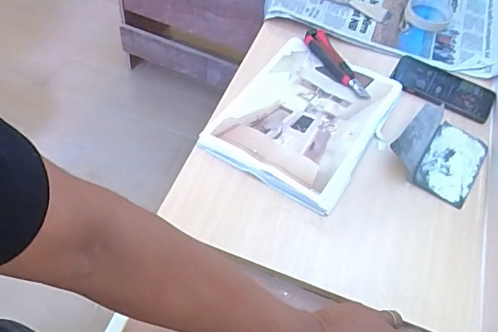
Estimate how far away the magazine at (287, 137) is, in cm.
70.8
